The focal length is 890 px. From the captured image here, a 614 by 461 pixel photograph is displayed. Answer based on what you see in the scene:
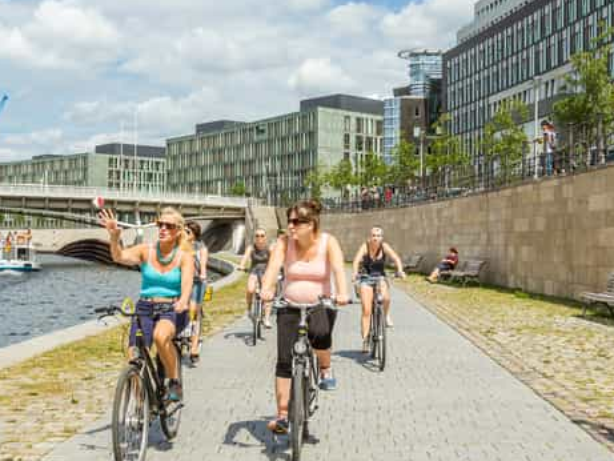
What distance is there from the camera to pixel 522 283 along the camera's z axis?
2284 cm

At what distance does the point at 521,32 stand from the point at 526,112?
114ft

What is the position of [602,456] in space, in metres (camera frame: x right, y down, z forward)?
(1.95, 1.49, 5.85)

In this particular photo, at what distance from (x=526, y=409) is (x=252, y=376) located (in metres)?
3.08

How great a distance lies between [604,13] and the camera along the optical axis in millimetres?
60339

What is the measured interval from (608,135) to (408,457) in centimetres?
1395

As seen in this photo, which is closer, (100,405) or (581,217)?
(100,405)

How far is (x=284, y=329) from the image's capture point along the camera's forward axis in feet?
19.0

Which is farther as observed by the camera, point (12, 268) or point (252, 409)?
point (12, 268)

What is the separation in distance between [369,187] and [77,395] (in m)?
65.7

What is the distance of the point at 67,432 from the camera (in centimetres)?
665

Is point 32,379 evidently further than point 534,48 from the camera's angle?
No

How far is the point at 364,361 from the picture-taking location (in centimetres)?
1062

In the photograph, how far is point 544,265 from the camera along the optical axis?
69.2ft

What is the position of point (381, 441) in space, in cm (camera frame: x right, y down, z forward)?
(53, 151, 631)

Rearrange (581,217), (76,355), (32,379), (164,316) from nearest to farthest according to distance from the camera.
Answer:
(164,316)
(32,379)
(76,355)
(581,217)

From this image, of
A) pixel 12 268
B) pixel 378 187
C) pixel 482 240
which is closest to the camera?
pixel 482 240

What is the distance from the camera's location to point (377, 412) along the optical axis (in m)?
7.41

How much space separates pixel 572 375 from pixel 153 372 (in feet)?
17.2

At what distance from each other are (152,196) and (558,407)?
63.7m

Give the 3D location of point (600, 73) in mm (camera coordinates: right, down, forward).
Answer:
(10117, -5393, 31024)

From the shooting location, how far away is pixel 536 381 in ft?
29.5

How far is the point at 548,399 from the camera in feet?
26.3
